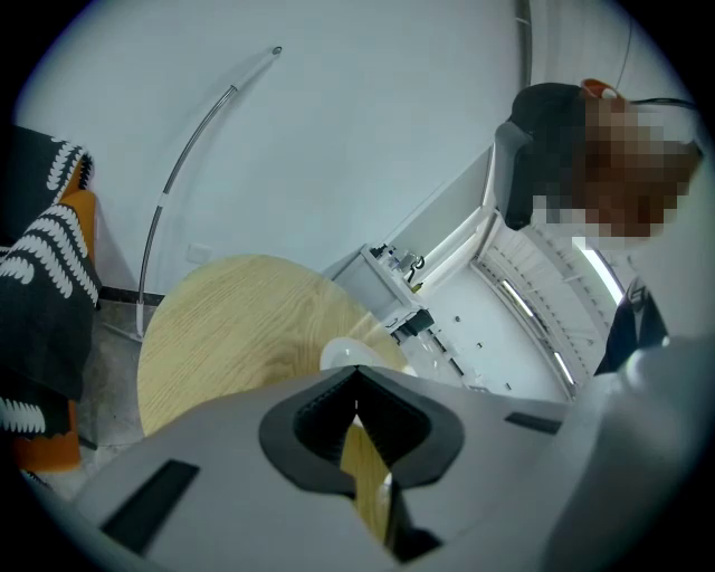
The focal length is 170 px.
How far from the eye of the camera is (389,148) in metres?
0.637

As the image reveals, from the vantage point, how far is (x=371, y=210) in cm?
90.3

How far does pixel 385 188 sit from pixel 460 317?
4.830 m

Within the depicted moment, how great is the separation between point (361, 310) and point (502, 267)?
4.814m

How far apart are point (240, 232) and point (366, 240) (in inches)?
29.40

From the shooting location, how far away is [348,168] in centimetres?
63.0

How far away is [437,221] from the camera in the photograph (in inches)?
67.86

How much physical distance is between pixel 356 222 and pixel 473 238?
312.8 centimetres

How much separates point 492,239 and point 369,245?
3545mm

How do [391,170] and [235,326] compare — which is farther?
[391,170]

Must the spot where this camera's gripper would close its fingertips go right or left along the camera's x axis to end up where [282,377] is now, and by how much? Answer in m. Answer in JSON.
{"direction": "left", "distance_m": 0.101}

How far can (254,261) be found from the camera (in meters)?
0.307

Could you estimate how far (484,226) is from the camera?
107.61 inches

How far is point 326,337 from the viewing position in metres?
0.313

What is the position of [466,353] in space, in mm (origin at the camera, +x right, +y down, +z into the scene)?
(3180, 1968, 4156)

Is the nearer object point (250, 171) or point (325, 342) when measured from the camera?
point (325, 342)

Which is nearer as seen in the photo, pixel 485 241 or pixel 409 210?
pixel 409 210

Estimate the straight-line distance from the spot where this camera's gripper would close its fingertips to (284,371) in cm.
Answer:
14.6

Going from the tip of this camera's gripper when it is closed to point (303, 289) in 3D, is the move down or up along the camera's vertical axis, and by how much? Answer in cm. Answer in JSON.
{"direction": "up", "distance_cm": 4.3}

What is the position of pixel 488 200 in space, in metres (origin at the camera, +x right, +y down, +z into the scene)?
(1.967, -1.260, 1.960)

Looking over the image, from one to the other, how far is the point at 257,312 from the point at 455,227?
2.637 metres

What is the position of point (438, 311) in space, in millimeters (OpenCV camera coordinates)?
(2454, 767, 4687)

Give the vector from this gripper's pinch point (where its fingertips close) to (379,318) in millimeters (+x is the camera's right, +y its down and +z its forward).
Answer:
(124, 137, 828)

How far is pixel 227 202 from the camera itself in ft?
1.551

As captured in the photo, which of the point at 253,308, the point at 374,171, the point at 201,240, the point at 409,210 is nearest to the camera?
the point at 253,308

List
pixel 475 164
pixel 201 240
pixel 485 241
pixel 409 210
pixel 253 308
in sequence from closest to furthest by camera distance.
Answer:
1. pixel 253 308
2. pixel 201 240
3. pixel 409 210
4. pixel 475 164
5. pixel 485 241

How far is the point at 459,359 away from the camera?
13.722ft
